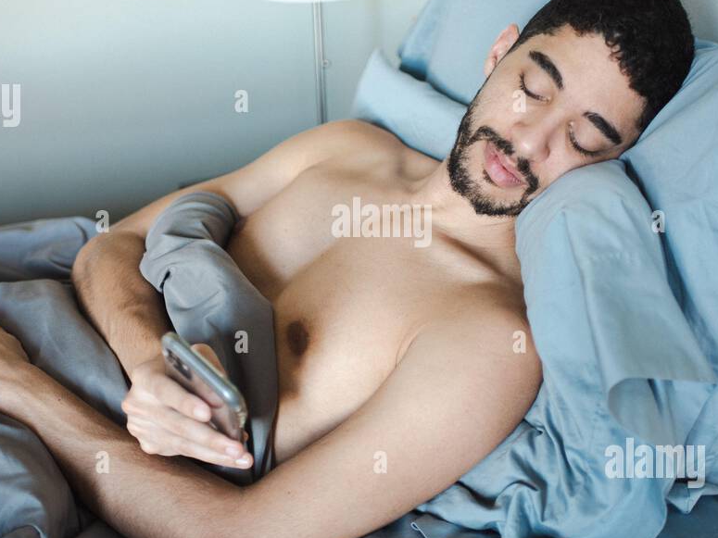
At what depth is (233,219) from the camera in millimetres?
1550

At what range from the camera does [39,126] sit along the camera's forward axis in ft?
7.55

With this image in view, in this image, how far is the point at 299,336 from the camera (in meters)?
1.26

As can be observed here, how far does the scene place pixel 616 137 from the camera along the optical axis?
1.24m

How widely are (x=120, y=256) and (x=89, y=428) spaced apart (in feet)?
1.20

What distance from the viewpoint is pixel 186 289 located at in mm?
1258

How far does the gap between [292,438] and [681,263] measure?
51 centimetres

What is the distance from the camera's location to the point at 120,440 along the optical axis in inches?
45.6

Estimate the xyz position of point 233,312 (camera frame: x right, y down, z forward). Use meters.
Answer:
(-0.15, 0.05, 1.19)

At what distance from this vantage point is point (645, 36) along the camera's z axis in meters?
1.21

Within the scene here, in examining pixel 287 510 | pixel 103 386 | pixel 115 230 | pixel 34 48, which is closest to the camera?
pixel 287 510

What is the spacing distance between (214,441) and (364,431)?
0.17 m

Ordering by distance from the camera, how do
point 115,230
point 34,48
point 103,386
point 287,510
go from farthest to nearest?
point 34,48 → point 115,230 → point 103,386 → point 287,510

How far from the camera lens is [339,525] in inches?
41.8

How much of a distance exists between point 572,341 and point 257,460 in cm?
39

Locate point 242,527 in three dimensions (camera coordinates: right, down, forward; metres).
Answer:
(-0.13, 0.28, 1.06)

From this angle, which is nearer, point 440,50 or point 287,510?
point 287,510

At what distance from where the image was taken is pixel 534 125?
1256 mm

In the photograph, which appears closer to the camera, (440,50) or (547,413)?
(547,413)

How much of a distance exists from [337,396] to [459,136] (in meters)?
0.43

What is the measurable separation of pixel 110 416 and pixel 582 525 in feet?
1.96

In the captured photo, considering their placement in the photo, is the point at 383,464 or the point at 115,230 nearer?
the point at 383,464

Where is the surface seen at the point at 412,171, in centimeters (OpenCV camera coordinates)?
(9, -15, 155)
